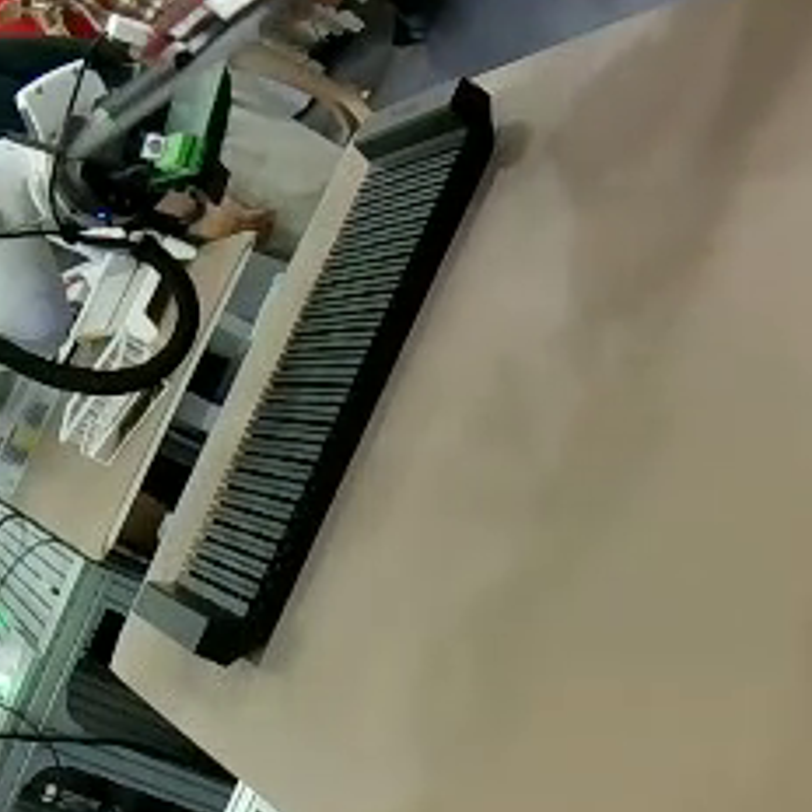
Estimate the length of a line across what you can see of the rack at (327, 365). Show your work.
Real size ≈ 47.3 cm
Edges: (192, 648), (459, 85)
Size in the image = √((459 − 192)² + (648 − 85)²) = 623 px
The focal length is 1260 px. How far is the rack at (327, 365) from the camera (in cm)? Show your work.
Distance from the camera = focal length × real size / size in the image = 1260 × 47.3 / 623 = 95.7 cm
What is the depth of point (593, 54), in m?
0.855
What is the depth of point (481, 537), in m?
0.722
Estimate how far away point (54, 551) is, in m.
2.287
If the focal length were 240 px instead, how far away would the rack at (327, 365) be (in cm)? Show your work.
Distance from the camera = focal length × real size / size in the image = 240 × 47.3 / 623 = 18.2 cm
